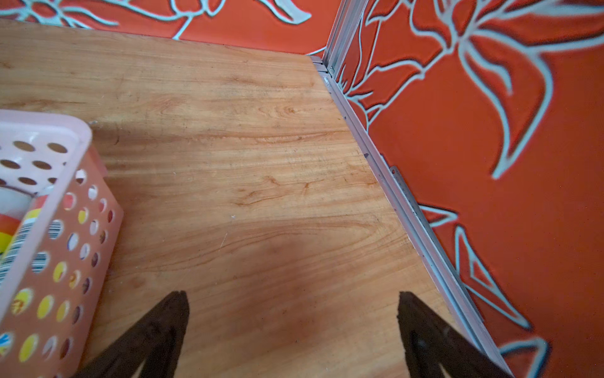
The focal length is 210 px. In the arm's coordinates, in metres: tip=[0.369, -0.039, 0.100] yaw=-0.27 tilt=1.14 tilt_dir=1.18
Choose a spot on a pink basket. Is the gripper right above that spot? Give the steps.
Pink basket: pixel (45, 323)
Spot straight below the gripper: (270, 329)
Gap right in the image ~ -0.113 m
Gap up in the image ~ -0.006 m, ignoring height (the point only appears above the landing spot because of the viewpoint)
Image right, in the arm's axes = (cos(yaw), sin(yaw)) = (cos(-0.27), sin(-0.27)) = (0.964, -0.267)
Image up, in the arm's axes = (-sin(yaw), cos(yaw)) = (0.267, 0.964)
Move = gap right * image right + gap up * image up = -0.113 * (0.964, -0.267) + (-0.006) * (0.267, 0.964) = (-0.111, 0.024) m
Target = tip + move = (0.369, -0.039) + (-0.111, 0.024) = (0.258, -0.015) m
Length of the move = sqrt((-0.111)**2 + 0.024**2) = 0.114 m
Lined up (within 0.02 m)? 0.114 >= 0.02, so no
